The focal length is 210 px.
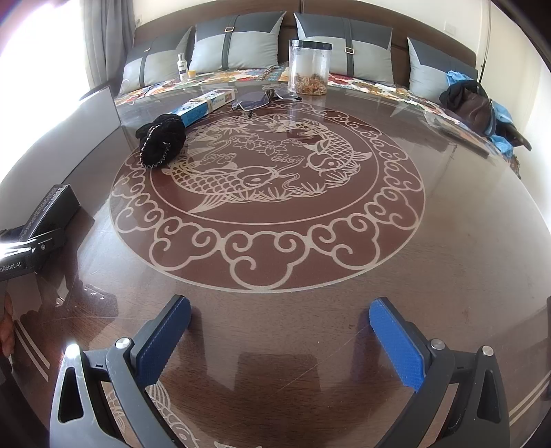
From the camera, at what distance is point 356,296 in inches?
4.68

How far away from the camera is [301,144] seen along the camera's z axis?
0.723 ft

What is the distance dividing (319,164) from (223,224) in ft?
0.365

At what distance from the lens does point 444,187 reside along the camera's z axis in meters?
0.189

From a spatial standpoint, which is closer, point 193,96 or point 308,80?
point 308,80

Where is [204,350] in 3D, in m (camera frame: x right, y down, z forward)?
(-0.041, 0.062, 0.099)

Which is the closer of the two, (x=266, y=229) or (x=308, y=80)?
(x=266, y=229)

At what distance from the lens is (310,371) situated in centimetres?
9.3

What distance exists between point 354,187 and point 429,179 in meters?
0.113

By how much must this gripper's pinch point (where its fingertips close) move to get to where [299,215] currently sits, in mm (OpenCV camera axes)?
(14, -52, 27)

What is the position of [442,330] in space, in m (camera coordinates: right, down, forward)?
(0.109, 0.063, 0.100)

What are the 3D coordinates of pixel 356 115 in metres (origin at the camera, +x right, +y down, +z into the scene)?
(0.127, -0.198, 0.291)

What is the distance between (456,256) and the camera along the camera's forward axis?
0.134 m

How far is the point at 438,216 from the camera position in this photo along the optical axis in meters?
0.160

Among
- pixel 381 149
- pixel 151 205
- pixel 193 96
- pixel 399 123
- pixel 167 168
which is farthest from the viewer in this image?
pixel 193 96

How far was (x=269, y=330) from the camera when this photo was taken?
0.107 meters

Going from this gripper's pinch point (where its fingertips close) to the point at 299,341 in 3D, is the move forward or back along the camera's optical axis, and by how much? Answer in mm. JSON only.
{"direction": "back", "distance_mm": 26}

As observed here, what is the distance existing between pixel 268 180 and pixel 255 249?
0.234ft

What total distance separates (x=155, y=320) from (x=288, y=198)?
0.128 metres

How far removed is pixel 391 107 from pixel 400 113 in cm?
3.5

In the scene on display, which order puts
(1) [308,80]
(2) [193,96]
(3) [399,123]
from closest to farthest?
(3) [399,123] < (1) [308,80] < (2) [193,96]

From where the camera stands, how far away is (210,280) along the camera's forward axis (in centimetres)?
12.4

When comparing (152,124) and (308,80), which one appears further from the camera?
(308,80)

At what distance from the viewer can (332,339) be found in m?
0.104

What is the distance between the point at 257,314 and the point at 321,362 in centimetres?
4.4

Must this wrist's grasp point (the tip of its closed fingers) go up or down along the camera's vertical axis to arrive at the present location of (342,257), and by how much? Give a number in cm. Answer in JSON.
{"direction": "up", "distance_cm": 2.3}

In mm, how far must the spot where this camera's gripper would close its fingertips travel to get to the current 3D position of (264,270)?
19
